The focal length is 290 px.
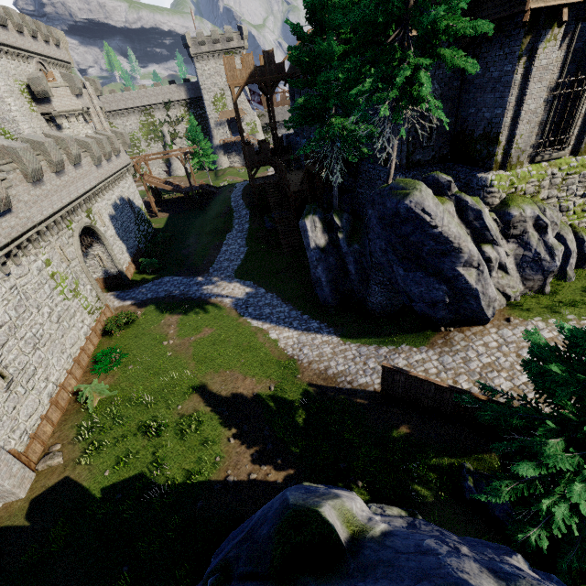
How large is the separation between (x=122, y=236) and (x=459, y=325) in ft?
97.4

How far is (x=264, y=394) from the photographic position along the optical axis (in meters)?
15.2

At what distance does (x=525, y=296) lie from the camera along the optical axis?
13.9m

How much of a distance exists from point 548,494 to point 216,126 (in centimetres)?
7004

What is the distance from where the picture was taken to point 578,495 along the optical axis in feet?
18.1

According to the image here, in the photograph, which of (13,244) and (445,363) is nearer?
(445,363)

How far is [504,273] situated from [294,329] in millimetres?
11658

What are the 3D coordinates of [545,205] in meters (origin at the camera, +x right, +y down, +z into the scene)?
(11.95, -4.14, 13.88)

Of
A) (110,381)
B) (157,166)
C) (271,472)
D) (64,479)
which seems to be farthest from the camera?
(157,166)

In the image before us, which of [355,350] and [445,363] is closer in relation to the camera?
[445,363]

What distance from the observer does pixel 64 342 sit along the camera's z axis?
17.5 meters

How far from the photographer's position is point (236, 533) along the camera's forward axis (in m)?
8.30

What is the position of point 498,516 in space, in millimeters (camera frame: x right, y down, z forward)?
(6550, 7133, 9336)

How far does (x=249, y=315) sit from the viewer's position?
20.9 meters

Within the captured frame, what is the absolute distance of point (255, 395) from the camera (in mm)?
15203

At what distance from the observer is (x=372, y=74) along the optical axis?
9.97 metres

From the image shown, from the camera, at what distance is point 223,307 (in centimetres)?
2217

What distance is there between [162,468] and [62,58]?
5472cm

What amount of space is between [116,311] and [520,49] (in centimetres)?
2831

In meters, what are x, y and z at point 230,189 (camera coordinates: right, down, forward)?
(-8.71, -14.43, 40.69)

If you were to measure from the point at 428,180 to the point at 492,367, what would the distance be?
27.7ft

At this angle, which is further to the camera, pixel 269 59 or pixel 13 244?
pixel 269 59

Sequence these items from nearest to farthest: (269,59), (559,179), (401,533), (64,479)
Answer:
(401,533), (64,479), (559,179), (269,59)
